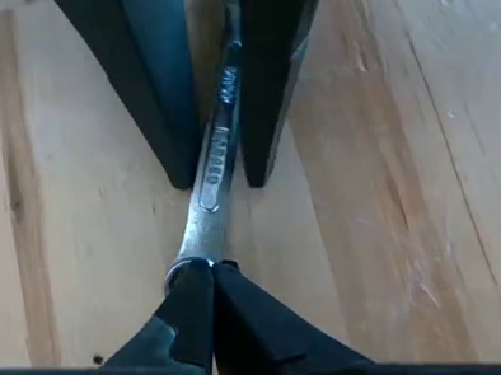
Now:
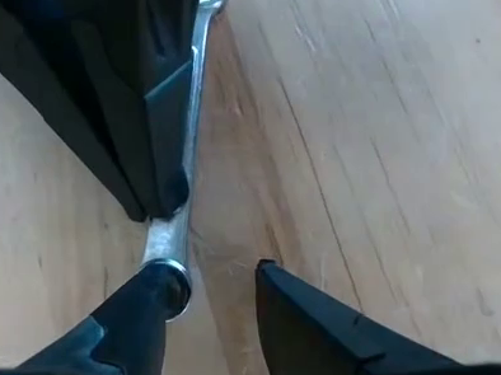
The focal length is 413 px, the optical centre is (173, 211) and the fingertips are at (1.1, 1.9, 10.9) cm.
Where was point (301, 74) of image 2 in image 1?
[432, 30]
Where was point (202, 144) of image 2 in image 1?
[324, 99]
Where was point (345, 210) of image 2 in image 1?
[474, 170]
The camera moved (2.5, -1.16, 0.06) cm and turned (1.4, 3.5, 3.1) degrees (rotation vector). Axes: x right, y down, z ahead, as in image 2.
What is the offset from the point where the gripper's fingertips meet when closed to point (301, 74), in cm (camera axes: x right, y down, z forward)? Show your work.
In image 1: (432, 30)
Lens distortion: small
With the camera's turn undone = (432, 30) rotated by (-1.4, -3.5, -3.1) degrees = (386, 35)
Shift in x = 386 − 301 = 85 px
Pixels from centre = 386 − 173 = 213 px
Depth = (focal length × move right − pixels from centre × move ahead) ÷ shift = (413 × 2.5 − 213 × 0.06) ÷ 85 = (1032.5 − 12.78) ÷ 85 = 1019.72 ÷ 85 = 12.0 cm
Right of the camera = (x − centre x) × depth ÷ focal length = (301 − 173) × 12.0 ÷ 413 = 3.7 cm
Down from the camera = (y − centre y) × depth ÷ focal length = (74 − 211) × 12.0 ÷ 413 = -4.0 cm
Offset = (right, down, depth) − fingertips = (3.7, -4.0, 12.0) − (1.1, 1.9, 10.9) = (2.6, -5.9, 1.1) cm
Between the fingers? no
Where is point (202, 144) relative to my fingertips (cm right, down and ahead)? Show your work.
In image 1: (324, 99)
Lens distortion: small
With the camera's turn undone = (324, 99) rotated by (-1.4, -3.5, -3.1) degrees = (289, 105)
Shift in x = 289 − 202 = 87 px
Pixels from centre = 289 − 173 = 116 px
Depth = (focal length × move right − pixels from centre × move ahead) ÷ shift = (413 × 2.5 − 116 × 0.06) ÷ 87 = (1032.5 − 6.96) ÷ 87 = 1025.54 ÷ 87 = 11.8 cm
Right of the camera = (x − centre x) × depth ÷ focal length = (202 − 173) × 11.8 ÷ 413 = 0.8 cm
Down from the camera = (y − centre y) × depth ÷ focal length = (144 − 211) × 11.8 ÷ 413 = -1.9 cm
Offset = (right, down, depth) − fingertips = (0.8, -1.9, 11.8) − (1.1, 1.9, 10.9) = (-0.3, -3.8, 0.9) cm
Between the fingers? no
